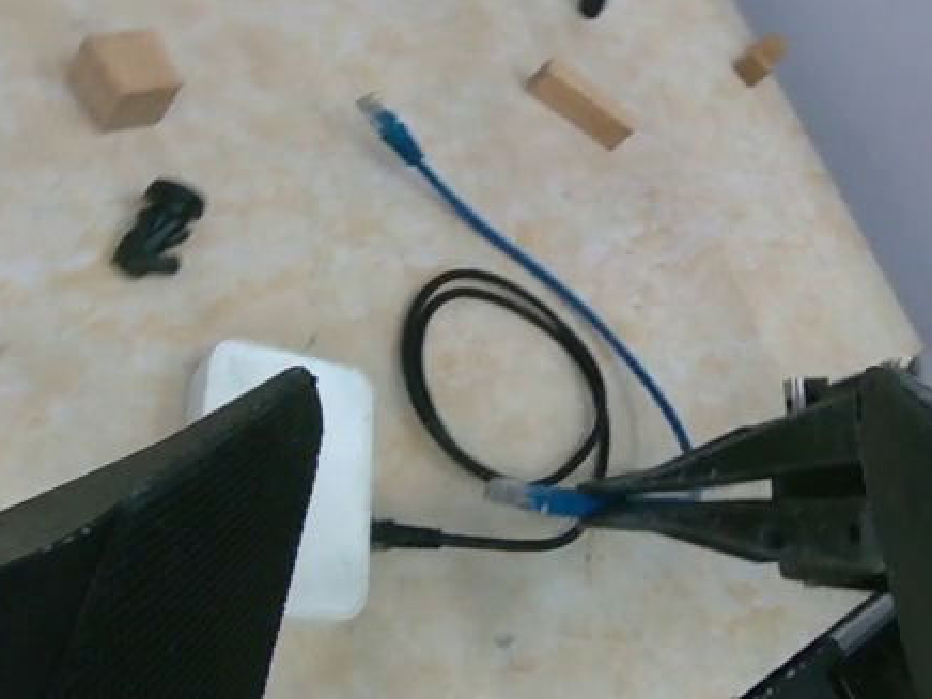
For a 6.8 centimetres opening, is the wooden cube narrow enough? Return a boolean. -> true
Can you see whether the longer wooden block or the wooden cube is farther from the camera? -> It's the longer wooden block.
need distance the wooden cube near (125,82) to the longer wooden block near (582,101) -> Somewhere around 30.5 centimetres.
